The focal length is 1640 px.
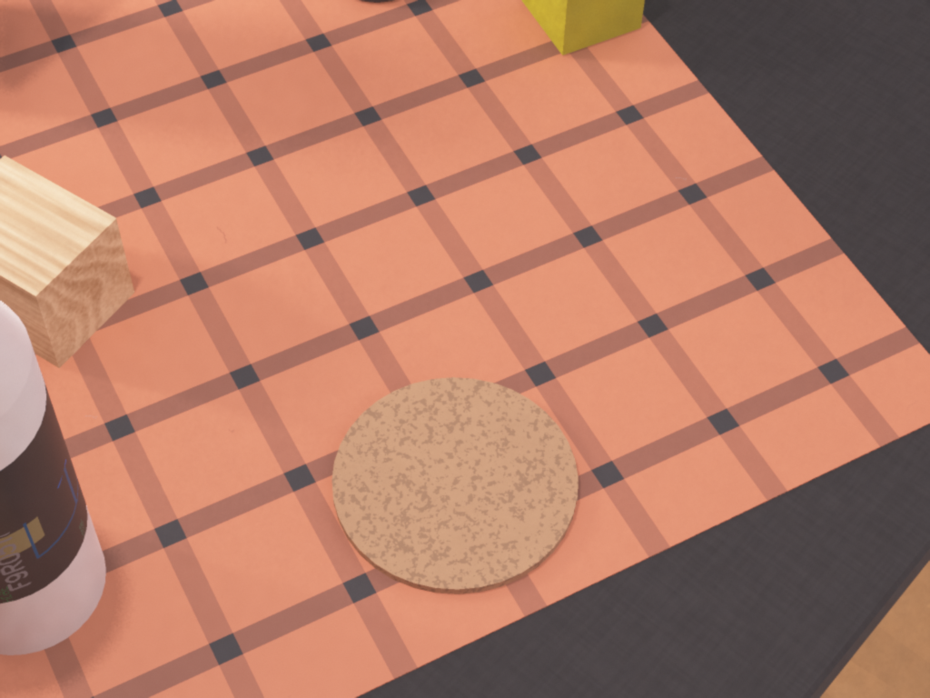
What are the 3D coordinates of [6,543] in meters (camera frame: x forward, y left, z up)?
(0.530, 0.148, -0.063)

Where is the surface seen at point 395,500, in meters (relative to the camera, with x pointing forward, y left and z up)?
(0.625, 0.026, -0.058)

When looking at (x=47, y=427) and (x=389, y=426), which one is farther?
(x=389, y=426)

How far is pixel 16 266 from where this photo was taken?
2.074 feet

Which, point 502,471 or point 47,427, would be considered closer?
point 47,427

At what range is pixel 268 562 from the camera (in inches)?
24.15

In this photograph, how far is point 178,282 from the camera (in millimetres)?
690

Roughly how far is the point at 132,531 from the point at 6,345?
0.152 meters

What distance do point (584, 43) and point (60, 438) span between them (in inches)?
13.64

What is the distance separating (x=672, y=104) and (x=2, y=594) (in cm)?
37.6

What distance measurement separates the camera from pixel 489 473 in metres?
0.633

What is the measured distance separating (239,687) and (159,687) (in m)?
0.028

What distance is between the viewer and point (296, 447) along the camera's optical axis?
0.643 m

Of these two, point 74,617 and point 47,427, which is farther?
point 74,617

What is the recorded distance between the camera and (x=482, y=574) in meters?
0.607

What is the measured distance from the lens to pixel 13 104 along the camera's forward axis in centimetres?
74.8

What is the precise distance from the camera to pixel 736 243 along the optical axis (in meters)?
0.706
